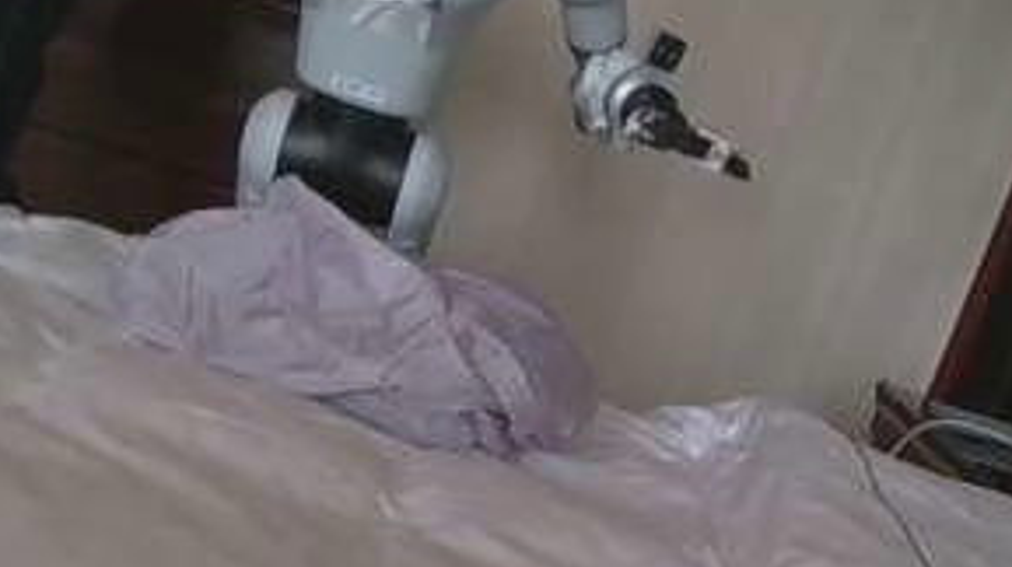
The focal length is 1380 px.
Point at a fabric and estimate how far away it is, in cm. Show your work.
Location: (274, 292)
Edges: (154, 235), (592, 403)
Apparent size = √((592 − 154)² + (403 − 235)²) = 469 px
True size ≈ 43.7 cm
Depth = focal length × true size / apparent size = 1380 × 43.7 / 469 = 128.6 cm
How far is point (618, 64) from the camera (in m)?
1.607
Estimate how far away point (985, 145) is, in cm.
344.1
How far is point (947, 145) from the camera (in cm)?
343.9
